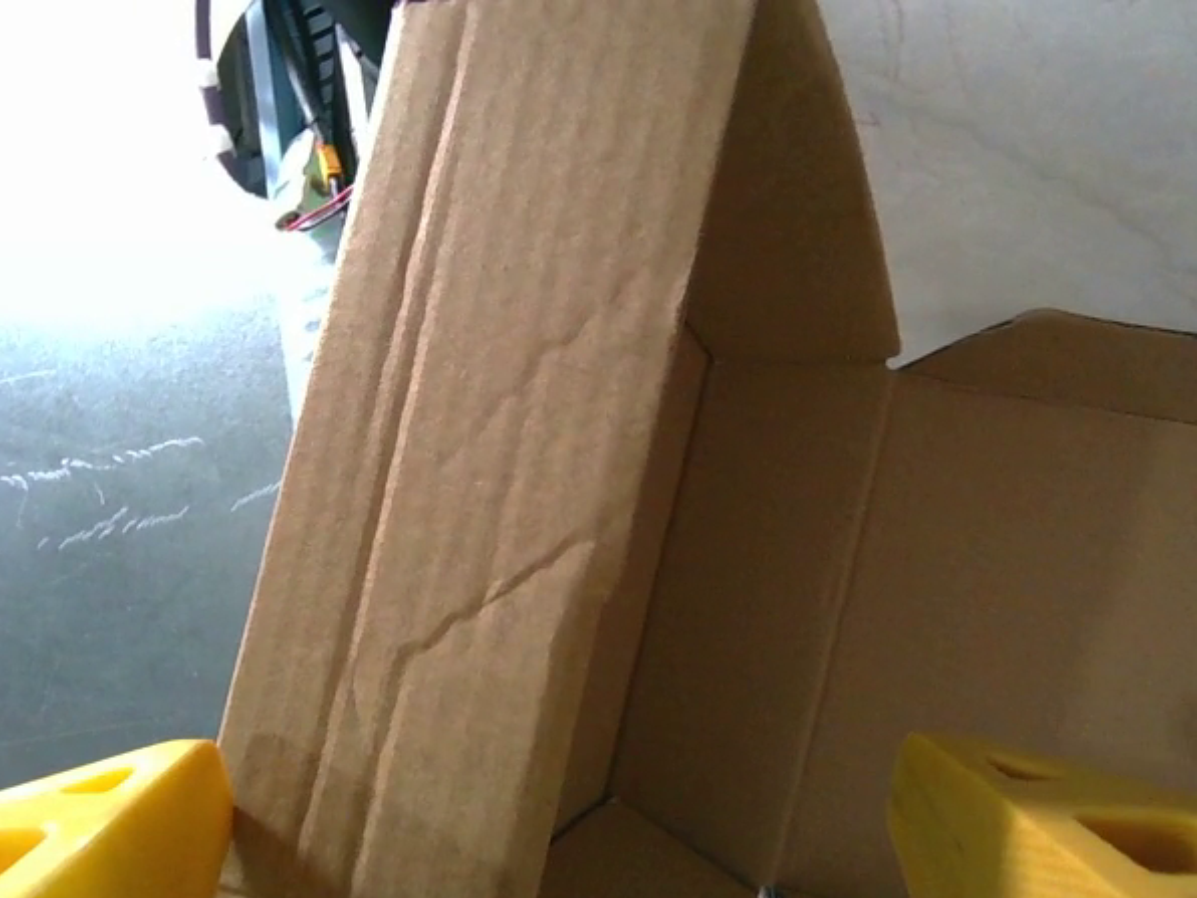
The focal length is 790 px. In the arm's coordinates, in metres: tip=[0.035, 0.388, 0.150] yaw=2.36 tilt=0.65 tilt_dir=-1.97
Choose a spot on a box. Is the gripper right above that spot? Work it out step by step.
Box: pixel (699, 671)
Spot straight below the gripper: (557, 782)
Error right in the image ≈ 0.004 m
Error up in the image ≈ 0.001 m
Image right, in the arm's axes = (cos(yaw), sin(yaw)) = (cos(2.36), sin(2.36)) = (-0.710, 0.704)
Image up, in the arm's axes = (-sin(yaw), cos(yaw)) = (-0.704, -0.710)
Move = error right · image right + error up · image up = 0.004 · (-0.710, 0.704) + 0.001 · (-0.704, -0.710) = (-0.004, 0.002) m
New position = tip + move = (0.035, 0.388) + (-0.004, 0.002) = (0.031, 0.390) m
Length of the move = √((-0.004)² + 0.002²) = 0.004 m
Lined up (within 0.02 m)? 0.004 < 0.02, so yes
